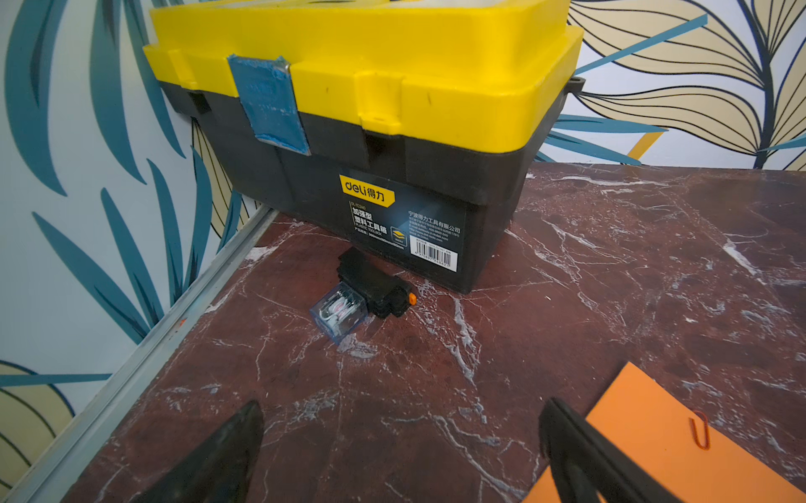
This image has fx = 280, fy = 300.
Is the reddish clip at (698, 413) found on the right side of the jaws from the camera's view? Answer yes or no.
Yes.

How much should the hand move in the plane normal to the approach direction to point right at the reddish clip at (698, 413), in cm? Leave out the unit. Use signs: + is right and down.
[18, 7]

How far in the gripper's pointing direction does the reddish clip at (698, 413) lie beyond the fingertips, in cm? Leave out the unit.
5

